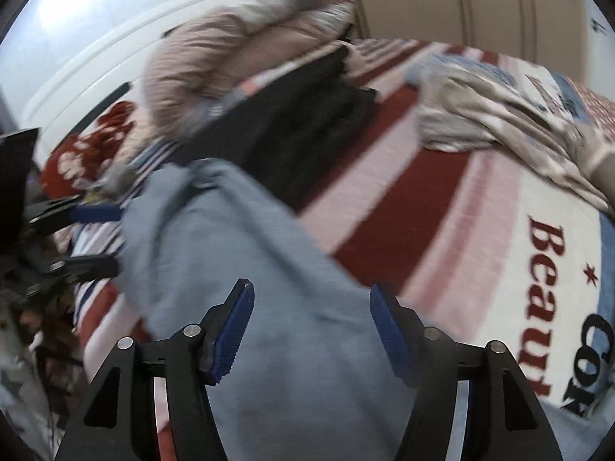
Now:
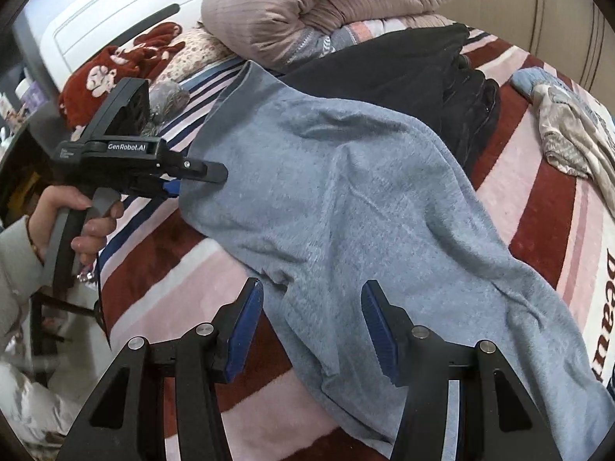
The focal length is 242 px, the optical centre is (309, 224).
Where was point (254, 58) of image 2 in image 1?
[167, 138]
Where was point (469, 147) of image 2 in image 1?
[294, 171]
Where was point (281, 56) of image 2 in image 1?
[181, 133]
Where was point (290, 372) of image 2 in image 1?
hidden
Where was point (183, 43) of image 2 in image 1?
[134, 122]
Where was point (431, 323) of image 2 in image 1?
hidden
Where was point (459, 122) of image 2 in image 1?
[282, 152]
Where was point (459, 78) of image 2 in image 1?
[314, 104]
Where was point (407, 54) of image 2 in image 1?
[265, 102]
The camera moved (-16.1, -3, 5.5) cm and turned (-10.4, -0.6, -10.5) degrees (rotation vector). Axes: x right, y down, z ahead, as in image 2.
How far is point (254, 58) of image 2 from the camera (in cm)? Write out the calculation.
In image 1: (167, 138)
Lens distortion: too large to triangulate
Estimated depth ≈ 32.4 cm
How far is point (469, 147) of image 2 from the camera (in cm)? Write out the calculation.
In image 1: (294, 171)
Lens distortion: too large to triangulate
Estimated depth ≈ 19.8 cm
